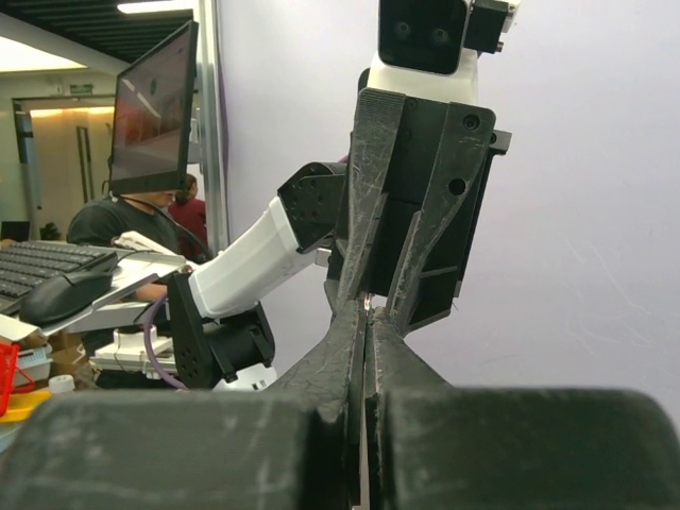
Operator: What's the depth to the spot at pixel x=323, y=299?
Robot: 73.0 cm
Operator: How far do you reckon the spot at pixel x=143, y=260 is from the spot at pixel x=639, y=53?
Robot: 70.4 cm
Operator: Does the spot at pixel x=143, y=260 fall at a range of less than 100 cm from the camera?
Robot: yes
